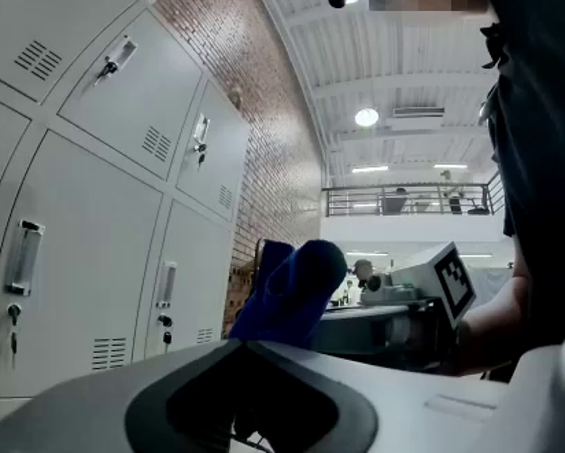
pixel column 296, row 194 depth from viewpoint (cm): 341.7
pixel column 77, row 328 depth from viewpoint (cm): 20.6
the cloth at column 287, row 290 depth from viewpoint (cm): 11.5
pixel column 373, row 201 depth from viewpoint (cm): 577.6
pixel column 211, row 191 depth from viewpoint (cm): 58.3
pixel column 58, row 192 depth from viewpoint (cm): 19.9
